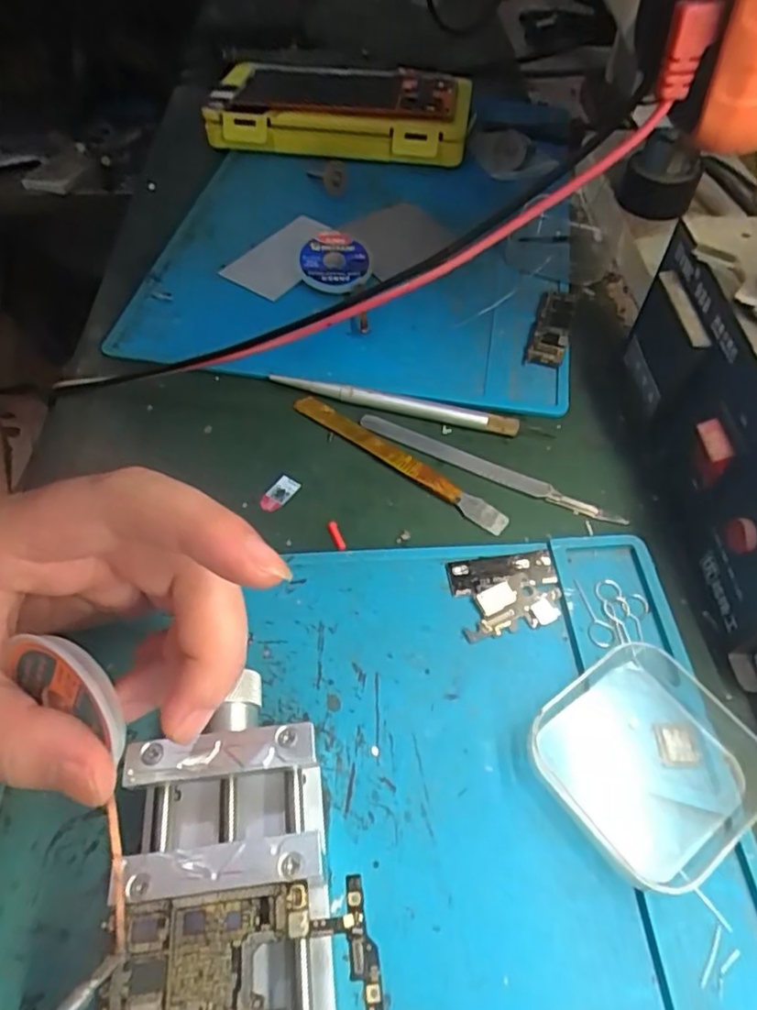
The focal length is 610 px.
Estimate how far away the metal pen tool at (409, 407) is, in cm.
30.6
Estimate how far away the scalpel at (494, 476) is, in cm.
28.6
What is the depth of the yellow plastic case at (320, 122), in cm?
47.3
